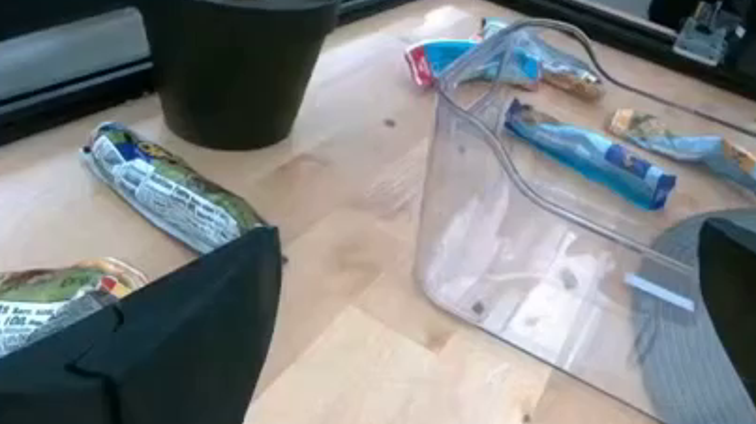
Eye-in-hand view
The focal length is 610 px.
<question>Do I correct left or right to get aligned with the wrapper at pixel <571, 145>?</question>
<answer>right</answer>
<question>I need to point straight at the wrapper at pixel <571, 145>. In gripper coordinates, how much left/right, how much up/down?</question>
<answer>right: 9.1 centimetres; down: 10.2 centimetres</answer>
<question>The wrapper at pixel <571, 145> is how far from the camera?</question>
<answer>44.1 centimetres</answer>
